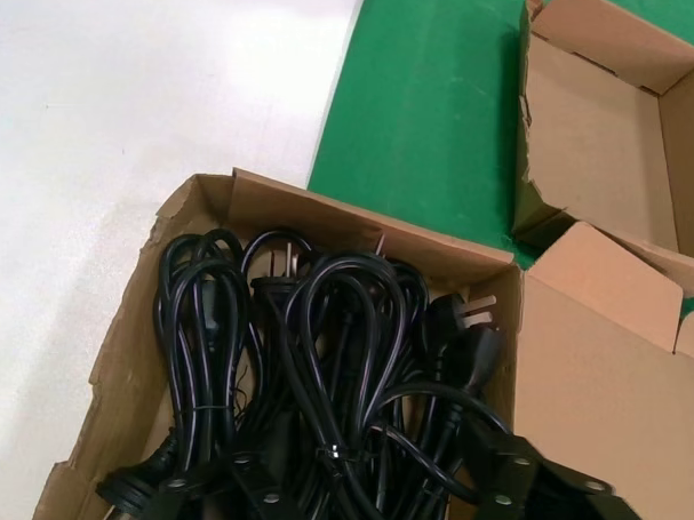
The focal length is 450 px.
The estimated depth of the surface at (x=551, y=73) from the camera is 44 cm.
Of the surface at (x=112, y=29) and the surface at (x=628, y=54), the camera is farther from the surface at (x=628, y=54).
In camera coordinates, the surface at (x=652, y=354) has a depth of 33 cm.
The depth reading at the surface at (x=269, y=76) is 34 cm.
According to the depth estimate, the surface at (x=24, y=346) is 23 cm from the camera.
